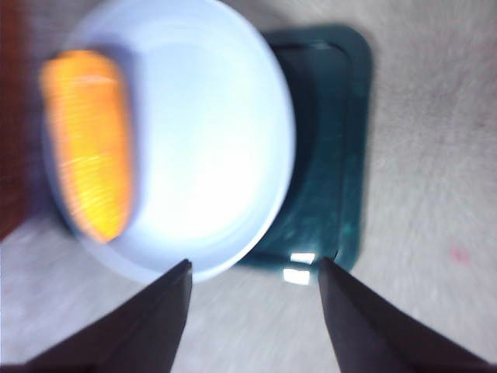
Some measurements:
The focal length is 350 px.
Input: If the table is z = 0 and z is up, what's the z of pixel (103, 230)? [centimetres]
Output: 3.1
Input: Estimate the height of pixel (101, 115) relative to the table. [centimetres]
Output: 3.8
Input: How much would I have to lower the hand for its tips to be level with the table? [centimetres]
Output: 11.7
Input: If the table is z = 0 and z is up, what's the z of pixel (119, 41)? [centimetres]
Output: 1.6
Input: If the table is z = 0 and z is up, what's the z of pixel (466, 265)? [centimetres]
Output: 0.0
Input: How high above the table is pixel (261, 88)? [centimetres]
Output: 1.7
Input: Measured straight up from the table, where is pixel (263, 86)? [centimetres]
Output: 1.8
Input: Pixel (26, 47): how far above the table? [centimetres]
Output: 0.0
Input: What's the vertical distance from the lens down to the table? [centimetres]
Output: 22.8
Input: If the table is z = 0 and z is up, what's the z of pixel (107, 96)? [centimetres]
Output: 3.3
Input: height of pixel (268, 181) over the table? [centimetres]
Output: 1.7
